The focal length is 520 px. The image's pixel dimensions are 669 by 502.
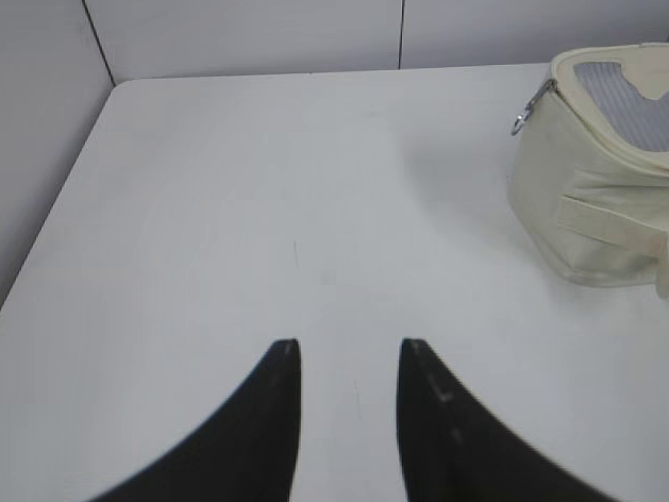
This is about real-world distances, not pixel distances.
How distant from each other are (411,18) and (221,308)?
0.49 m

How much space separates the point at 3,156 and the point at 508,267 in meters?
0.47

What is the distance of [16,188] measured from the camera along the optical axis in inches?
20.02

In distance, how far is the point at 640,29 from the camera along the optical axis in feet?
2.42

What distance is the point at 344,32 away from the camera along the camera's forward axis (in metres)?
0.71

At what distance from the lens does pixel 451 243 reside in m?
0.49

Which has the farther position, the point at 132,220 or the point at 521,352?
the point at 132,220

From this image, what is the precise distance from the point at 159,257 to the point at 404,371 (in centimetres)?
42.5

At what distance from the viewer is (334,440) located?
36.6 cm

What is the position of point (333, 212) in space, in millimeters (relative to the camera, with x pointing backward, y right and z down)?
(-525, -1, -39)

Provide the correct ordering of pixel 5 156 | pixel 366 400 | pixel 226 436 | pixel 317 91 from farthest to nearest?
pixel 317 91
pixel 5 156
pixel 366 400
pixel 226 436

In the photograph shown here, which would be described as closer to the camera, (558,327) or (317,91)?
(558,327)

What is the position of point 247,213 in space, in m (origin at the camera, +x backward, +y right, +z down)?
(-0.529, -0.088, -0.038)

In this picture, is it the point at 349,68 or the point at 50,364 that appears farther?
the point at 349,68

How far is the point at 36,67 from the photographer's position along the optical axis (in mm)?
544

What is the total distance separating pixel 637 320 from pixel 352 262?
236 millimetres

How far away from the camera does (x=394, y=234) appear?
500mm

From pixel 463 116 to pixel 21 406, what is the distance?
534 millimetres

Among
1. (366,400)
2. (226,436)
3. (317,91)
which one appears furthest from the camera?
(317,91)

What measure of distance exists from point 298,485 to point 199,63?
1.897 feet

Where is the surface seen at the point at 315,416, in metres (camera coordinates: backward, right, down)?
(-0.378, -0.014, 0.118)

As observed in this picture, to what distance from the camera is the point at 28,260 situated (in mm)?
498

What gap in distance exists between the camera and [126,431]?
378mm
